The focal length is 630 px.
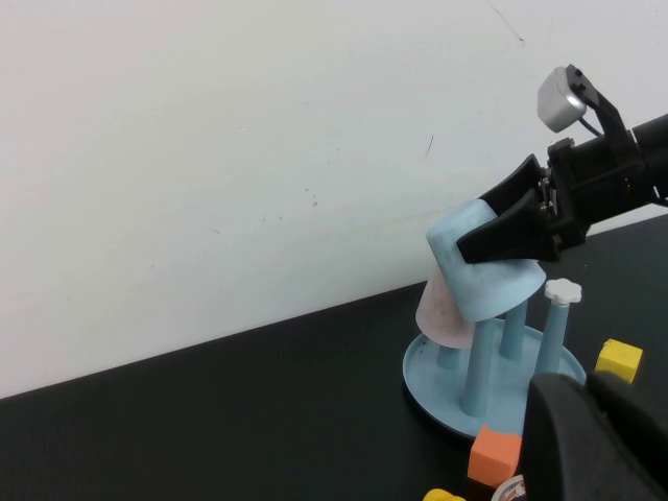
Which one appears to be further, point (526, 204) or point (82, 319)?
point (82, 319)

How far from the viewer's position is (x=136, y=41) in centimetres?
54.8

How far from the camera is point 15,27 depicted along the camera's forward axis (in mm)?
500

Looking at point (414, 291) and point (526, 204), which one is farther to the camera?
point (414, 291)

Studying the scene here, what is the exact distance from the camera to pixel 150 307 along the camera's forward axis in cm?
66.5

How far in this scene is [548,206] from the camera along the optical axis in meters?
0.47

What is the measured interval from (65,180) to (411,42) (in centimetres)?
37.7

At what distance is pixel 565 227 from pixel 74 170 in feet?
1.36

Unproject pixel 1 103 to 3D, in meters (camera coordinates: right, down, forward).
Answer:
(-0.271, -0.124, 0.517)

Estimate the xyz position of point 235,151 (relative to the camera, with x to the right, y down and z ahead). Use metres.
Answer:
(-0.101, -0.105, 0.637)

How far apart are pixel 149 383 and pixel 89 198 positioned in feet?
0.64

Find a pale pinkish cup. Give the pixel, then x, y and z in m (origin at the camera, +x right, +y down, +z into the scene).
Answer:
[439, 312], at (0.101, 0.055, 0.619)

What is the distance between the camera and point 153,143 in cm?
59.3

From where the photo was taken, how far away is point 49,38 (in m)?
0.52

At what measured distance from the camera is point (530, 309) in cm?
79.0

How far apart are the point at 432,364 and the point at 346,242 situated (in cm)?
17.9

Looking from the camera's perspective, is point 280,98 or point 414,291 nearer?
point 280,98

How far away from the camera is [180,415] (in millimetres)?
607
